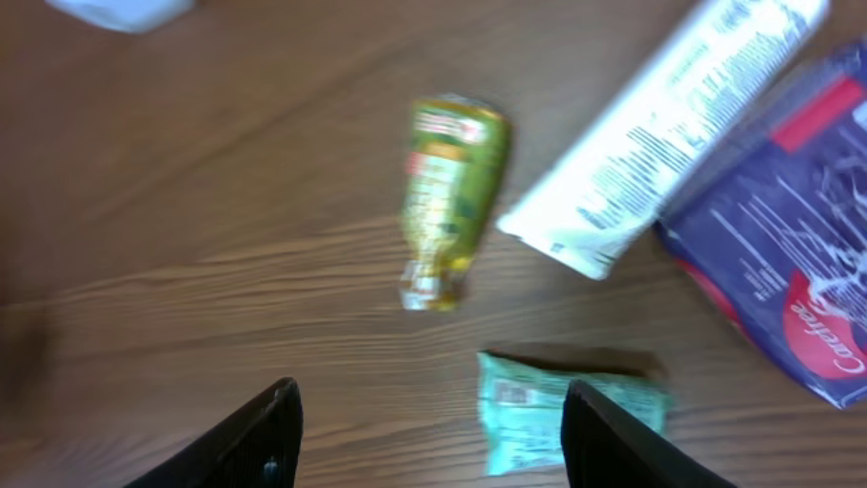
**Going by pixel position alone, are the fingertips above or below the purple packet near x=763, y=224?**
In the shot, the fingertips are below the purple packet near x=763, y=224.

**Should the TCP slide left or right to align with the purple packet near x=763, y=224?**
I'd say right.

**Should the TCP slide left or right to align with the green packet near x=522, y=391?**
I'd say right.

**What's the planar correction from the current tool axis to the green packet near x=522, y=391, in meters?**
Shift 0.061 meters right and 0.141 meters down.

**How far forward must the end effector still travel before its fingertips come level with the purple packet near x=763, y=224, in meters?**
Around 0.121 meters forward.

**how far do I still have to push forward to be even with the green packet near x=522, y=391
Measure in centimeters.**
I'd say 15.4 centimeters.

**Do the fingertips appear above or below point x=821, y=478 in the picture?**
The fingertips appear above point x=821, y=478 in the picture.

